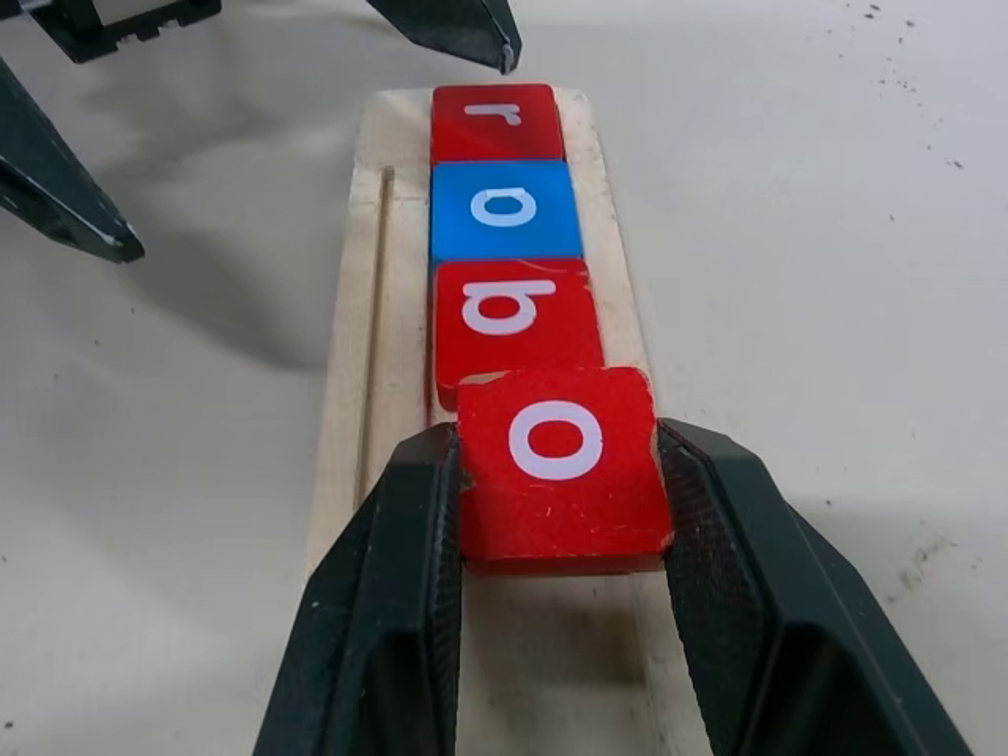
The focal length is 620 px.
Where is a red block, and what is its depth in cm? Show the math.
Position in the image: (564, 487)
Endpoints: (560, 371), (568, 574)
Span in the image = √((568 − 560)² + (574 − 371)²) = 203 px
Real span ≈ 3.2 cm
Depth = focal length × real span ÷ span in the image = 620 × 3.2 ÷ 203 = 9.8 cm
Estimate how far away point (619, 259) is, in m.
0.135
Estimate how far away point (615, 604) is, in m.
0.099
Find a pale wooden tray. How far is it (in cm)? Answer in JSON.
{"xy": [572, 660], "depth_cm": 9.4}
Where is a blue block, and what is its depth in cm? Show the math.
Position in the image: (495, 211)
Endpoints: (432, 215), (575, 207)
Span in the image = √((575 − 432)² + (215 − 207)²) = 143 px
Real span ≈ 3.0 cm
Depth = focal length × real span ÷ span in the image = 620 × 3.0 ÷ 143 = 13.0 cm
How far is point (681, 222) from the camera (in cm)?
14.8
